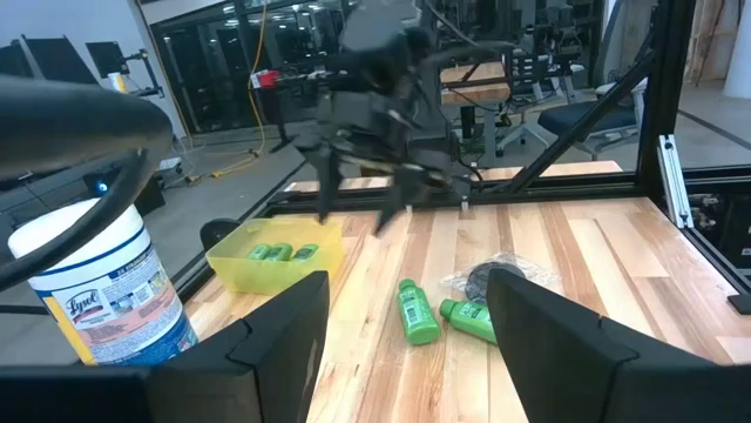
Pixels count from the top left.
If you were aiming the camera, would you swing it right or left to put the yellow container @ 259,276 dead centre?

left

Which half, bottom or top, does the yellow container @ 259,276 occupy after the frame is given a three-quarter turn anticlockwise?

top

